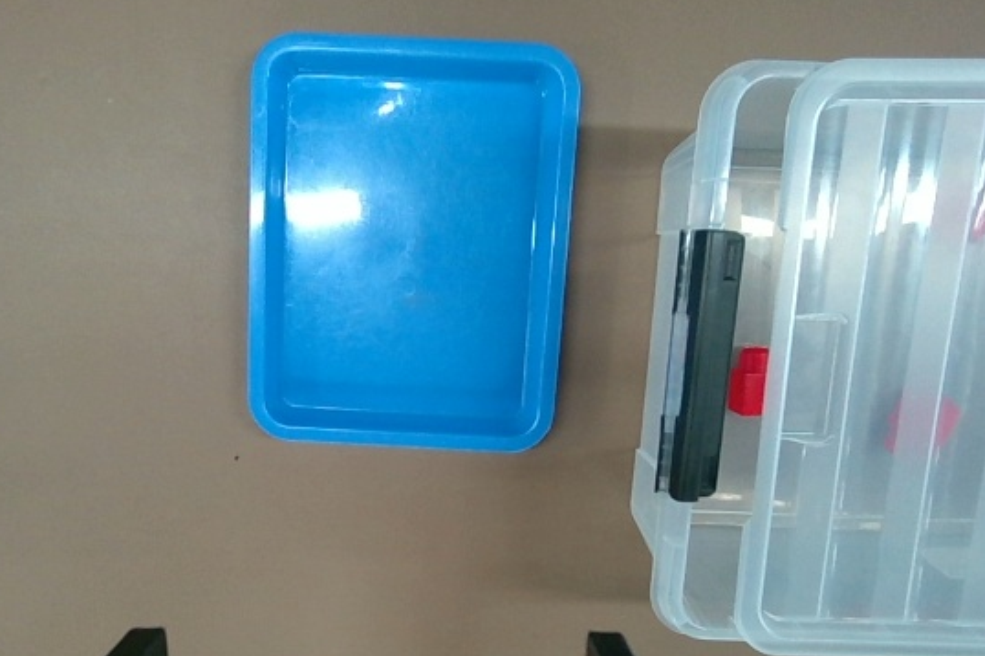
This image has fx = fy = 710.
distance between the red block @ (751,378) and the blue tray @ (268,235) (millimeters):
422
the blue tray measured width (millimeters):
264
